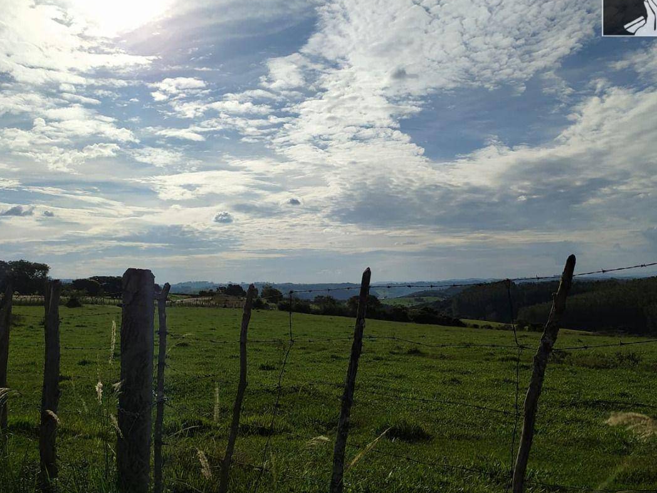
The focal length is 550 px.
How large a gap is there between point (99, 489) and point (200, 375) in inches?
452

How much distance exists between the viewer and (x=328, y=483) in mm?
7925

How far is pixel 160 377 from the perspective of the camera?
19.6 ft

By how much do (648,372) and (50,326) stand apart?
2190 centimetres

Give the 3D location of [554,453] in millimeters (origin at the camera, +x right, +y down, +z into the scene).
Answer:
(4298, 3950, 10153)

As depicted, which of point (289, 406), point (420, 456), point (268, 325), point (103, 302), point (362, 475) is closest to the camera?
point (362, 475)

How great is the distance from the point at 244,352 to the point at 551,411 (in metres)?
10.4

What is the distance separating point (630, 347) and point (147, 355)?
102 feet

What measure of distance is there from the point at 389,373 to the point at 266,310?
35938 millimetres

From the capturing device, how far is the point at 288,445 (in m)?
9.99

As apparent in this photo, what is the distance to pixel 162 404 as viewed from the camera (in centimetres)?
588

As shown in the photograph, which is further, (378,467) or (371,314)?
(371,314)

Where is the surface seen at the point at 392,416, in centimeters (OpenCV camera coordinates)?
(144, 381, 1211)

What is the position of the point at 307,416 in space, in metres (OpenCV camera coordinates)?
(-0.47, 3.83, 12.33)

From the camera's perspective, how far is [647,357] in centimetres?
2450

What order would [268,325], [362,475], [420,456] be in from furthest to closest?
[268,325], [420,456], [362,475]

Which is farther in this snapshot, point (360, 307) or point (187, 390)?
point (187, 390)

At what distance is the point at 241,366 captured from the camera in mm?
6240

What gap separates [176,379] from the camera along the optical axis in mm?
16989

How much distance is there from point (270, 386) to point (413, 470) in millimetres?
7433

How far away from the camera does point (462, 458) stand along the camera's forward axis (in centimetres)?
960

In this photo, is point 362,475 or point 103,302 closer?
point 362,475

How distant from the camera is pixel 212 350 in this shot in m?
24.8
